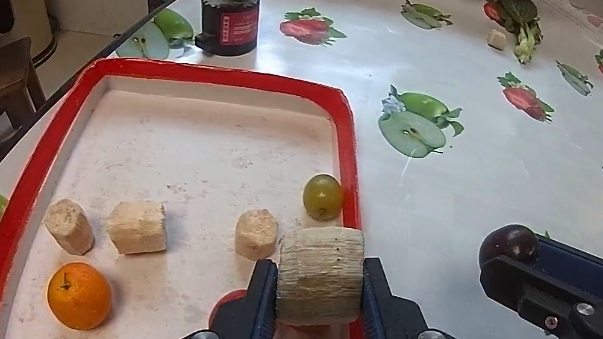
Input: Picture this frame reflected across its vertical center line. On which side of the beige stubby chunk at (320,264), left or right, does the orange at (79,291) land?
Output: right
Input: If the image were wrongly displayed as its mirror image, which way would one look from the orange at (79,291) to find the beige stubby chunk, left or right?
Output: left
